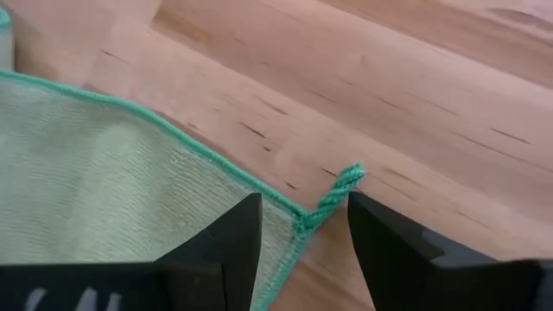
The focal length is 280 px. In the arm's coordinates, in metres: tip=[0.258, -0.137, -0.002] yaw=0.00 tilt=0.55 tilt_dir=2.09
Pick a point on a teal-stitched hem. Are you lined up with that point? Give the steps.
Teal-stitched hem: pixel (304, 225)
Going straight down, the gripper lands at: (314, 203)
Gap right in the image ≈ -0.005 m
Gap up in the image ≈ -0.010 m
Image right, in the arm's axes = (cos(yaw), sin(yaw)) = (cos(0.00), sin(0.00)) = (1.000, 0.000)
Image up, in the arm's axes = (-sin(yaw), cos(yaw)) = (0.000, 1.000)
Move = gap right * image right + gap up * image up = -0.005 * (1.000, 0.000) + (-0.010) * (0.000, 1.000) = (-0.005, -0.010) m
Target = tip + move = (0.258, -0.137) + (-0.005, -0.010) = (0.253, -0.147) m
Distance to move = sqrt((-0.005)^2 + (-0.010)^2) = 0.011 m
Lined up (within 0.02 m)? 0.011 < 0.02, so yes
